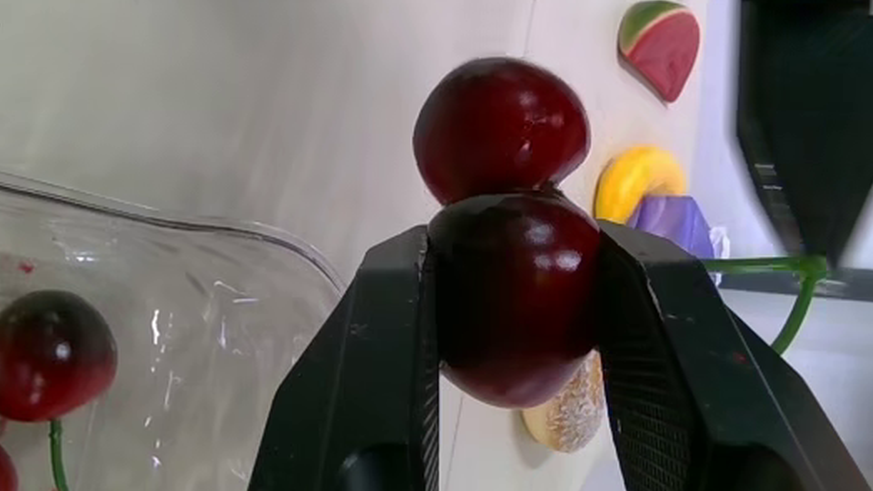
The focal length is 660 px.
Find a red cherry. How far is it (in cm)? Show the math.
Position in the image: (503, 127)
Opposite edges: (414, 140), (583, 111)
Span in the image = sqrt((583 - 414)**2 + (140 - 111)**2) = 171 px
True span ~ 2.8 cm
Depth = focal length * true span / span in the image = 660 * 2.8 / 171 = 10.8 cm
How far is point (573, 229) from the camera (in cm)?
9.0
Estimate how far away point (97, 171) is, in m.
0.177
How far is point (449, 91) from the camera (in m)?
0.103
